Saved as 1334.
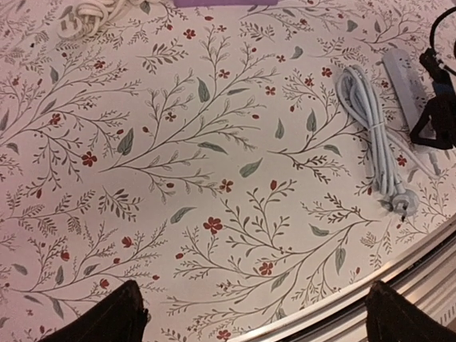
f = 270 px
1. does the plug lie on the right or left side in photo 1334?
right
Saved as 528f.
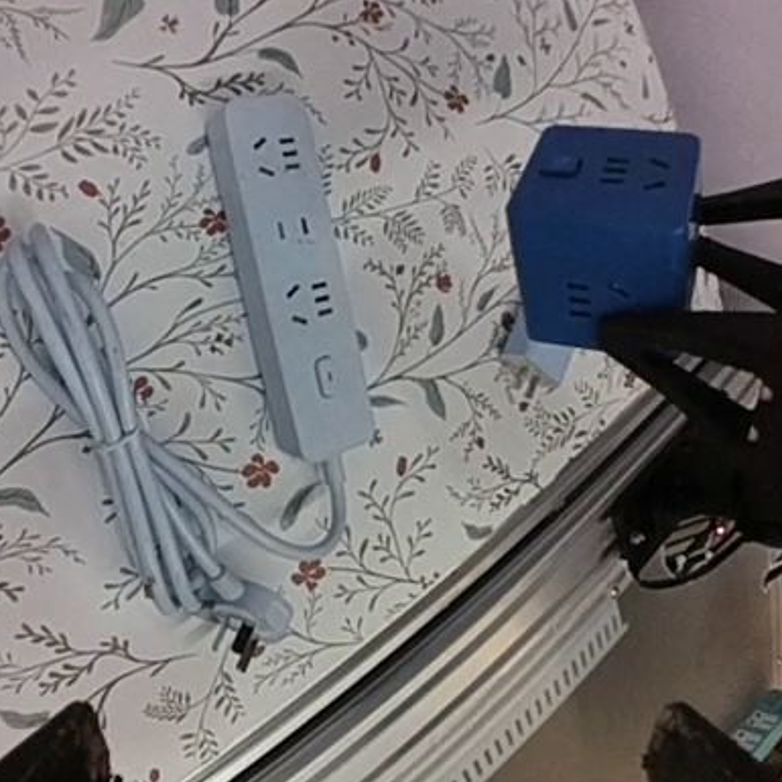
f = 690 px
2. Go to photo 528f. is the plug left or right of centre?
left
